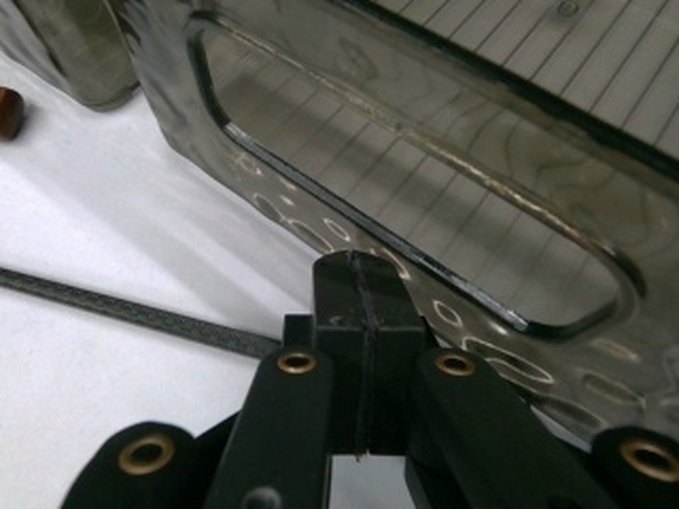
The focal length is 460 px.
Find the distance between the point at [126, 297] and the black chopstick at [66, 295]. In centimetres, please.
1.6 centimetres
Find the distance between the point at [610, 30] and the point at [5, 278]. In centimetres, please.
20.9 centimetres
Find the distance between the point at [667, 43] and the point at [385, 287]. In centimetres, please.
15.1 centimetres
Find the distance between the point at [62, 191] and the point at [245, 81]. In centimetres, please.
8.1 centimetres
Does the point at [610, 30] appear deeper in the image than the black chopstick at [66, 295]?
yes
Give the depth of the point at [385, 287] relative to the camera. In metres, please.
0.085 metres
